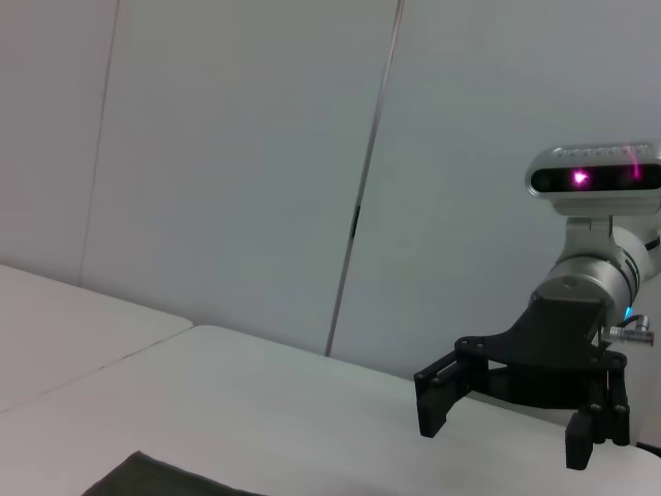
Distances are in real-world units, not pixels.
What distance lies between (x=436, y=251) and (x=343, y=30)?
0.287m

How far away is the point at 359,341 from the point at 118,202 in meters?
0.377

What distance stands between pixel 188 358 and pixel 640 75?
570 millimetres

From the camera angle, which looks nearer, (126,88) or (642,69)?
(642,69)

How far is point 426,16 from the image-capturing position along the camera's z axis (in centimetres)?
72.8

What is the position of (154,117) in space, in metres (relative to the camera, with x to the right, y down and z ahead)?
(-0.223, -0.177, 0.833)

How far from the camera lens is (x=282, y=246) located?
0.799 m

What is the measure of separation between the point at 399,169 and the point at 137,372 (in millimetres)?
371

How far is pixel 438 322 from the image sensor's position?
754 mm

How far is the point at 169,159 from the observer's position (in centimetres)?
83.2

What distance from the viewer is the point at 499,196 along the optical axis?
0.721 metres

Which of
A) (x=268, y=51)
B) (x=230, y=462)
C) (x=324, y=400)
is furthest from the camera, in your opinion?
(x=268, y=51)

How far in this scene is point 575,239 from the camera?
44.0 centimetres

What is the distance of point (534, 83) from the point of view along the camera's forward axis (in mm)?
700

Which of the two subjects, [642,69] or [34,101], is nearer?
[642,69]

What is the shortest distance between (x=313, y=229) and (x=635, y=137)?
0.374 meters

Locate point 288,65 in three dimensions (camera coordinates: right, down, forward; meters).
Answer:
(-0.043, -0.230, 0.779)

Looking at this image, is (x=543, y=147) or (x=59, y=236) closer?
(x=543, y=147)

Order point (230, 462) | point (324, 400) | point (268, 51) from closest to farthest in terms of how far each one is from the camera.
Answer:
point (230, 462)
point (324, 400)
point (268, 51)

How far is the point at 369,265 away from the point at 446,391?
0.410 meters

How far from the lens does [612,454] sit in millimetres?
660

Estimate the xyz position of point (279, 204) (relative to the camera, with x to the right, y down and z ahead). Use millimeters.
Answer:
(-56, -60, 796)

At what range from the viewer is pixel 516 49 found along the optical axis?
703mm
